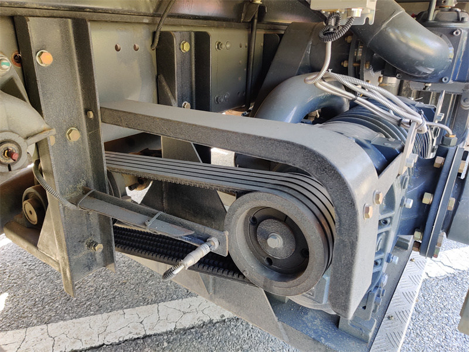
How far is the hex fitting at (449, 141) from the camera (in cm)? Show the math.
Edge pixels: (441, 140), (457, 140)
Physical size ≈ 3.5 cm
Size in pixels = 457 - 441 = 16 px
Focal length ≈ 370 px
Depth = focal length × physical size / size in pixels = 370 × 3.5 / 16 = 80.9 cm
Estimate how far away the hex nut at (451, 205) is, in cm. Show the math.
Edge pixels: (453, 197), (449, 211)
Physical size ≈ 2.9 cm
Size in pixels = √((453 - 449)² + (211 - 197)²) = 15 px
Depth = focal length × physical size / size in pixels = 370 × 2.9 / 15 = 71.5 cm
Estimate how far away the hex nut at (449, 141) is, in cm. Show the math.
Edge pixels: (441, 140), (457, 140)
Physical size ≈ 3.5 cm
Size in pixels = 457 - 441 = 16 px
Depth = focal length × physical size / size in pixels = 370 × 3.5 / 16 = 80.9 cm
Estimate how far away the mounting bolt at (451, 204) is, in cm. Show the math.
Edge pixels: (453, 197), (449, 211)
Physical size ≈ 2.9 cm
Size in pixels = √((453 - 449)² + (211 - 197)²) = 15 px
Depth = focal length × physical size / size in pixels = 370 × 2.9 / 15 = 71.5 cm
